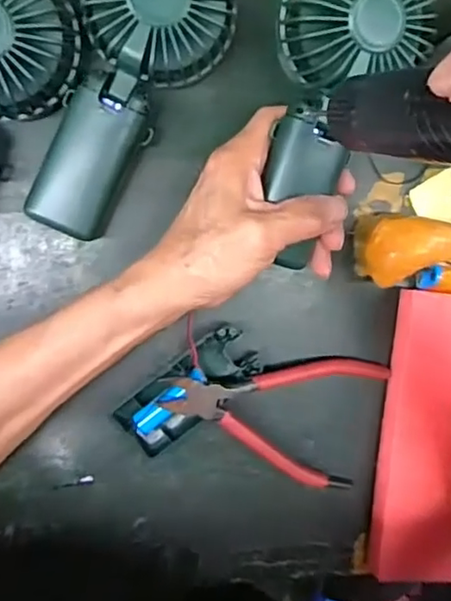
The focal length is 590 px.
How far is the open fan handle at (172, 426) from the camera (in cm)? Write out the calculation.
Opposite edges: (124, 429), (241, 330)
Real size across the view: about 9.7 cm
Size in pixels = sqrt((241 - 124)^2 + (429 - 330)^2) = 153 px
Depth = focal length * real size / size in pixels = 590 * 9.7 / 153 = 37.4 cm
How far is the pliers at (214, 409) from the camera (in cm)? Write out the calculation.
Opposite edges: (174, 380), (388, 379)
Real size across the view: about 13.8 cm
Size in pixels = sqrt((388 - 174)^2 + (380 - 379)^2) = 214 px
Depth = focal length * real size / size in pixels = 590 * 13.8 / 214 = 38.0 cm
